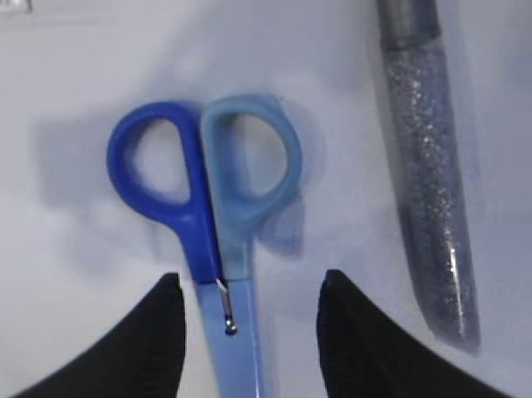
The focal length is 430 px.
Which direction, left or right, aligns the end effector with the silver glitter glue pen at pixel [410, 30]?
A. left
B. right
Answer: B
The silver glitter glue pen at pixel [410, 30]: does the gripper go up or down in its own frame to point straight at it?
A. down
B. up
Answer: B
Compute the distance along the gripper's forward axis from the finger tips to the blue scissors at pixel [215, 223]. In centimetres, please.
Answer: 1.1 centimetres
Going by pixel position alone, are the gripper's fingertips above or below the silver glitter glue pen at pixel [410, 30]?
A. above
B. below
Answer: B
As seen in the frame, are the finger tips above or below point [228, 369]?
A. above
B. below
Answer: A
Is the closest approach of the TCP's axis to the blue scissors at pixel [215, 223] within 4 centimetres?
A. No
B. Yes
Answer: B
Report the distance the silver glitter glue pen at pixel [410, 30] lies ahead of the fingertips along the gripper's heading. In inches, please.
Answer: 0.2 inches
